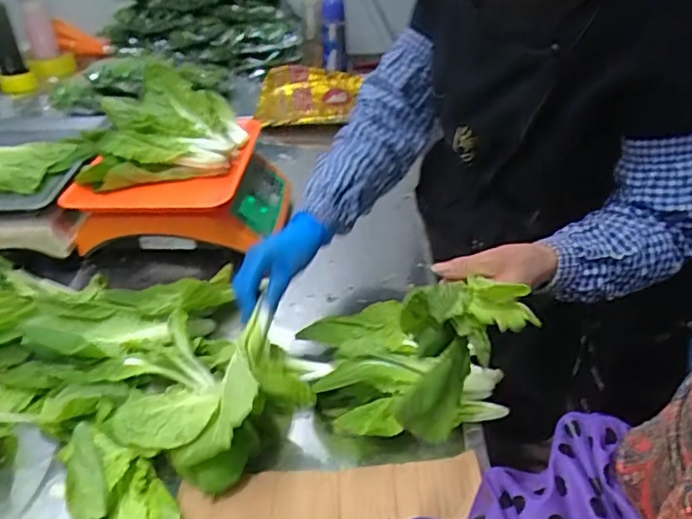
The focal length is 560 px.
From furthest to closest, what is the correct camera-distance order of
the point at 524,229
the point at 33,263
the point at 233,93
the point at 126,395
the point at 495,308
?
1. the point at 233,93
2. the point at 33,263
3. the point at 524,229
4. the point at 126,395
5. the point at 495,308

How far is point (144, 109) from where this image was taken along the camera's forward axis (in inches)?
32.43

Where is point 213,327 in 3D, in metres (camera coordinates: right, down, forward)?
(-0.165, 0.084, 0.699)

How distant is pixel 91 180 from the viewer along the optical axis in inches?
30.19

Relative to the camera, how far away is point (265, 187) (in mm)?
869

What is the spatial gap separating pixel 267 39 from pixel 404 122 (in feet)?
2.341

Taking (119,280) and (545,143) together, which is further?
(119,280)

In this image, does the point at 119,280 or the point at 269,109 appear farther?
the point at 269,109

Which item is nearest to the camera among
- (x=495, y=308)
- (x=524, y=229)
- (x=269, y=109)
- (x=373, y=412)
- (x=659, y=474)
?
(x=659, y=474)

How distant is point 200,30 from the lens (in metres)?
1.250

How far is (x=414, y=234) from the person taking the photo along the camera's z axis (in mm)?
865

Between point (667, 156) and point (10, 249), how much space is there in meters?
0.814

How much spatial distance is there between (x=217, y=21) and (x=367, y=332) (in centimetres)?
99.8

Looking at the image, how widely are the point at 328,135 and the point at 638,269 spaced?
0.761m

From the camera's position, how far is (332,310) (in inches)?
29.81

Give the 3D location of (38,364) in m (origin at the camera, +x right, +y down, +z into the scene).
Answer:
(-0.356, 0.121, 0.648)

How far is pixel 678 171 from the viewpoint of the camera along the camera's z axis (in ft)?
1.817

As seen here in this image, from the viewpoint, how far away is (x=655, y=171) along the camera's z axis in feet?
1.854

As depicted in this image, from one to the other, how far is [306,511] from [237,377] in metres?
0.137

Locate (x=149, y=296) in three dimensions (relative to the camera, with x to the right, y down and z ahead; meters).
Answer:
(-0.258, 0.049, 0.734)

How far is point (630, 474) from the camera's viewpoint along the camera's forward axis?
0.334m

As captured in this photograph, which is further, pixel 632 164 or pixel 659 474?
pixel 632 164

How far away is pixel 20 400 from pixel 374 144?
1.643 feet
